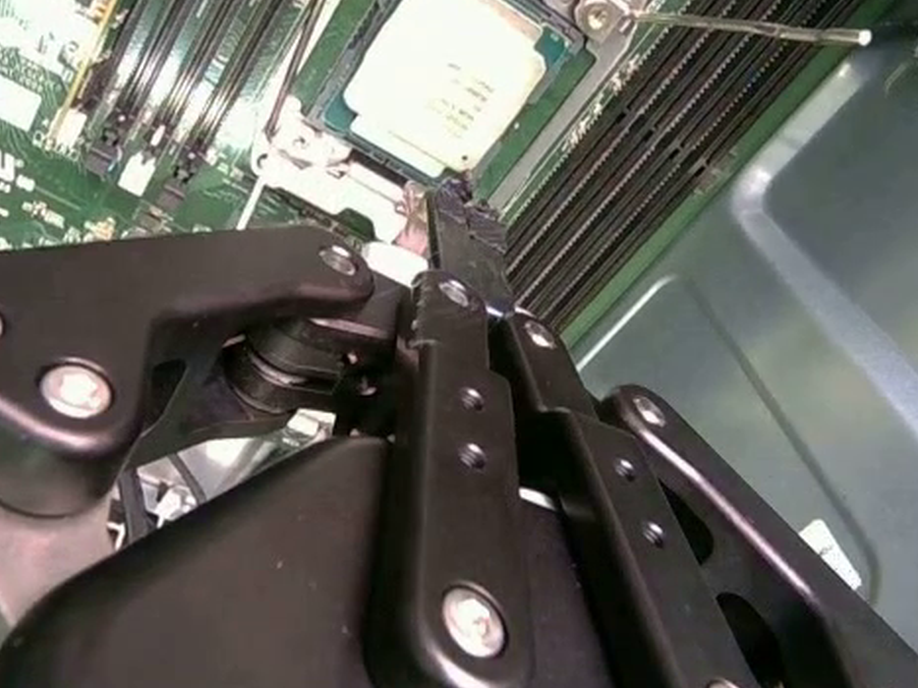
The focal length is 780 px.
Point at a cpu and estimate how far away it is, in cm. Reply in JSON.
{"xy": [445, 81], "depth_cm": 20.2}
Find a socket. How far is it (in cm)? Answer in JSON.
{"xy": [350, 34], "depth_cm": 20.1}
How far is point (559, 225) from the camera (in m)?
0.233
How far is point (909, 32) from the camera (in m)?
0.200
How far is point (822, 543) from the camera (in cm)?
15.7
